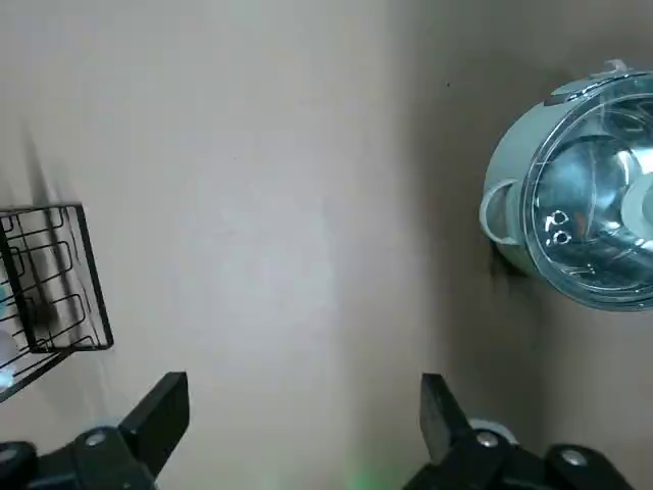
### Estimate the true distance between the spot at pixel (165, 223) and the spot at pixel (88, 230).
4.8 in

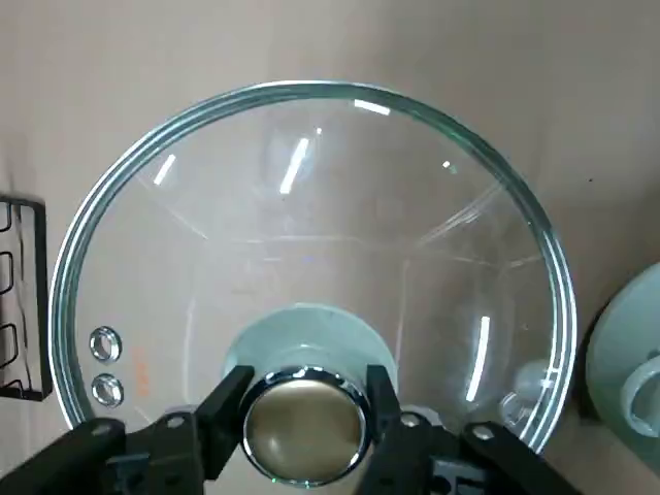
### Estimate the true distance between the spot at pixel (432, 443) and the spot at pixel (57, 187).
17.0 in

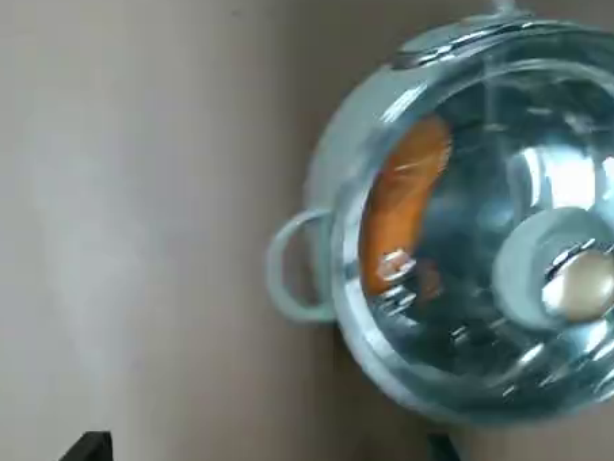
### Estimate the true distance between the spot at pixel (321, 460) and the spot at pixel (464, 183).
11.5 in

